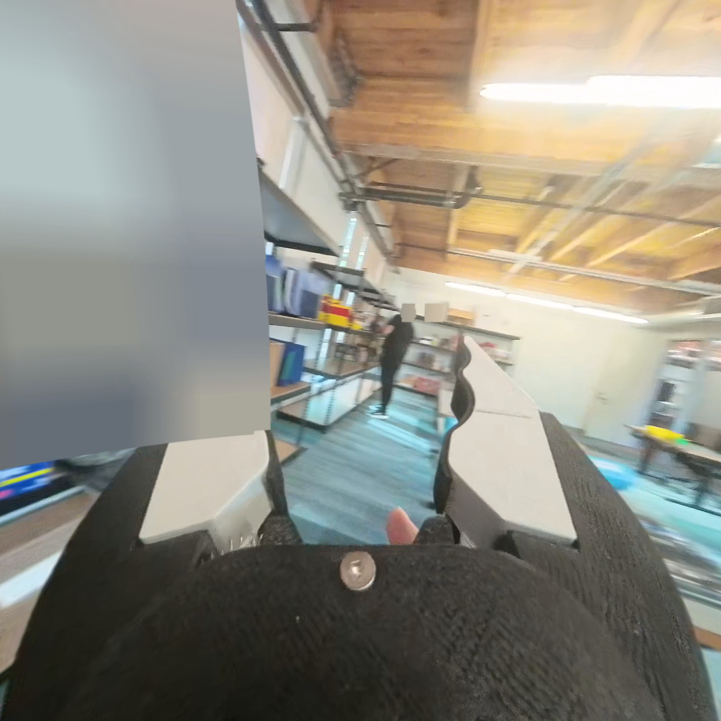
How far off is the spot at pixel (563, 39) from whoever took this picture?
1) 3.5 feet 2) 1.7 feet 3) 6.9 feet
3) 6.9 feet
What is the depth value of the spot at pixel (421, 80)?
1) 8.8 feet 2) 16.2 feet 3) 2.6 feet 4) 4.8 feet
1) 8.8 feet
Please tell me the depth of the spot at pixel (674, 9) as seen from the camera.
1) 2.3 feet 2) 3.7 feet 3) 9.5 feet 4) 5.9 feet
4) 5.9 feet
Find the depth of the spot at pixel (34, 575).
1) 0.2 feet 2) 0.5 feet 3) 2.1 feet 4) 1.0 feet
3) 2.1 feet
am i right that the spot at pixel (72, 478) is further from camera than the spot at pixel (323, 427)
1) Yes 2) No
2) No
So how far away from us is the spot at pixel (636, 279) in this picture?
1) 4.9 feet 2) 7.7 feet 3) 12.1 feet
3) 12.1 feet
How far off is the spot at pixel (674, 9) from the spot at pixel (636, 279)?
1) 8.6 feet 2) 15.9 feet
1) 8.6 feet
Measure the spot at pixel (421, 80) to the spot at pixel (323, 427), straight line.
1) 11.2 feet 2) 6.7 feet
1) 11.2 feet
